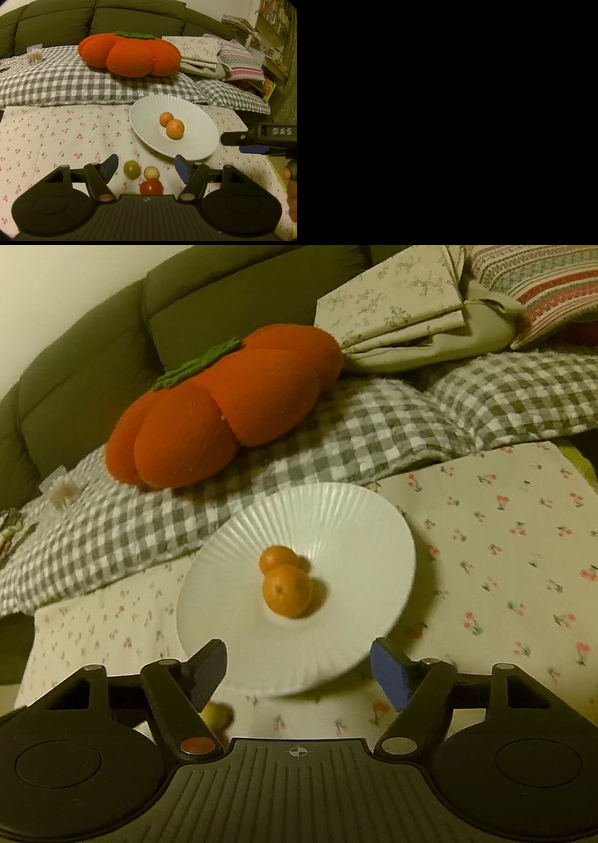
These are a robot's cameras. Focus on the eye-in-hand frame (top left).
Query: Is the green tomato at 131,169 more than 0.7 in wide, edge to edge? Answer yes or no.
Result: Yes.
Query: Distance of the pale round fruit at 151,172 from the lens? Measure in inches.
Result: About 8.7 in from the camera.
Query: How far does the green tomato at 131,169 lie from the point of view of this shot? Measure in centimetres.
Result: It's 21.8 cm away.
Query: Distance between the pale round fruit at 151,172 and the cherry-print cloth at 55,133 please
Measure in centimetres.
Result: My estimate is 21.9 cm.
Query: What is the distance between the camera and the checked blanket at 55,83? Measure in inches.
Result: It's roughly 12.1 in from the lens.
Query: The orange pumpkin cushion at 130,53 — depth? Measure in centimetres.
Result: 32.2 cm.
